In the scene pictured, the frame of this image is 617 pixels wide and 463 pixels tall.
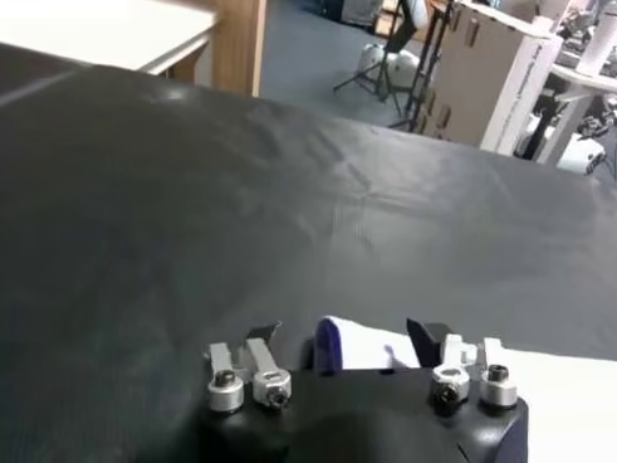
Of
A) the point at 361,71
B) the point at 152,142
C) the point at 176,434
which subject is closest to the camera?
the point at 176,434

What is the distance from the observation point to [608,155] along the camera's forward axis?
3.094 m

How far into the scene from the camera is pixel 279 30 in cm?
460.3

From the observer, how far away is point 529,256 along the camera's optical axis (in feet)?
1.186

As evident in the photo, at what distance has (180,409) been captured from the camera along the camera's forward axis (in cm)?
20.2

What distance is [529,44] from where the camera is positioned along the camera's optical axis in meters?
1.072

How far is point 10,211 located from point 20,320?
103 mm

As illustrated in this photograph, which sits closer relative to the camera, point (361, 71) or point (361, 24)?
point (361, 71)

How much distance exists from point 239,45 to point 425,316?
91.5 cm

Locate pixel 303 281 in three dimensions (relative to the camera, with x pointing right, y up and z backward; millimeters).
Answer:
(-3, -34, -287)

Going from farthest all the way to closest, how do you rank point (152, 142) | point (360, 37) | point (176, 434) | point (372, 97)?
point (360, 37)
point (372, 97)
point (152, 142)
point (176, 434)

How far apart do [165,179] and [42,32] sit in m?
0.458

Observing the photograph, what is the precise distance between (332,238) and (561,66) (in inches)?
51.69

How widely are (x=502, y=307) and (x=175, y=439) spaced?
0.235m

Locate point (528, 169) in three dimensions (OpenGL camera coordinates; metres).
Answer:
(0.290, 0.082, -0.524)

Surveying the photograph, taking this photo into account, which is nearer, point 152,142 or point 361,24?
point 152,142

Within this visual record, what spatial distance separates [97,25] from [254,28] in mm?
350

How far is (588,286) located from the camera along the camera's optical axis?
339 millimetres

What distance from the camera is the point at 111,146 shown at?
1.266 feet

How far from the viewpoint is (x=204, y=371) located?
21.9 centimetres

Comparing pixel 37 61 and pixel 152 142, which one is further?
pixel 37 61

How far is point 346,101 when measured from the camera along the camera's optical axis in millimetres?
3111

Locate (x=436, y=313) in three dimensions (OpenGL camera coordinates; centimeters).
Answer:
(9.0, -5.7, -28.2)
